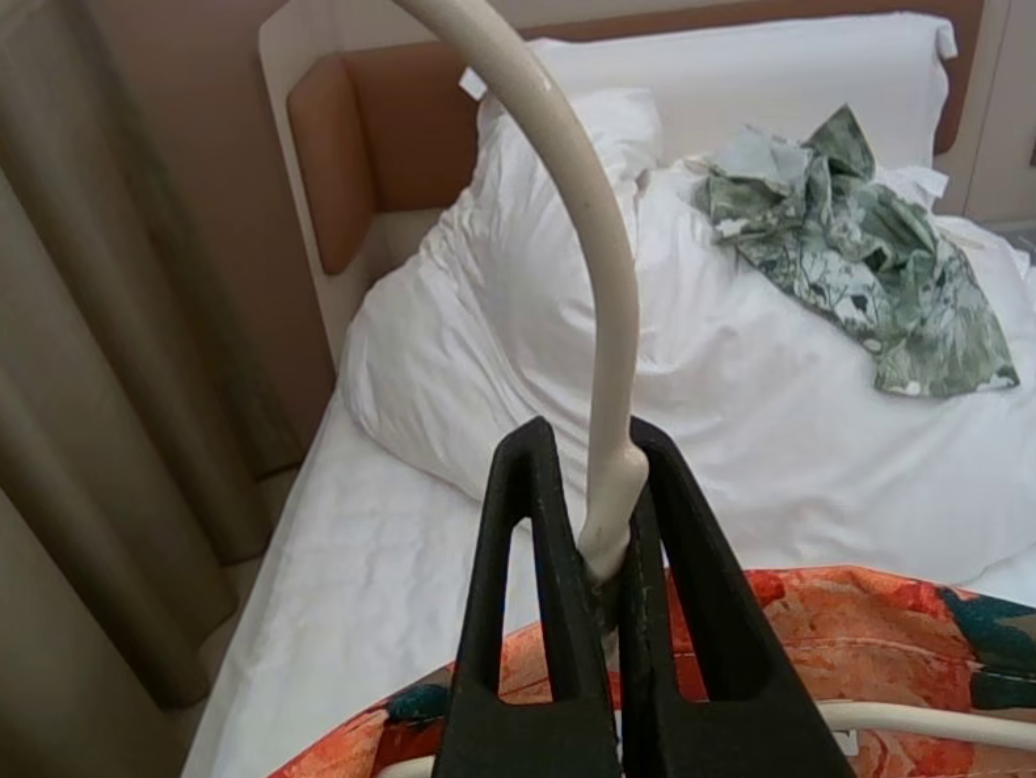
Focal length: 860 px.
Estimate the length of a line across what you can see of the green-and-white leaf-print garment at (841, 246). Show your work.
Physical size ≈ 40.1 cm
Endpoints: (747, 131), (962, 394)
Apparent size = √((962 - 747)² + (394 - 131)²) = 340 px
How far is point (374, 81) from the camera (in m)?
1.55
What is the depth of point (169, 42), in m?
1.65
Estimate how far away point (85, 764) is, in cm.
127.0
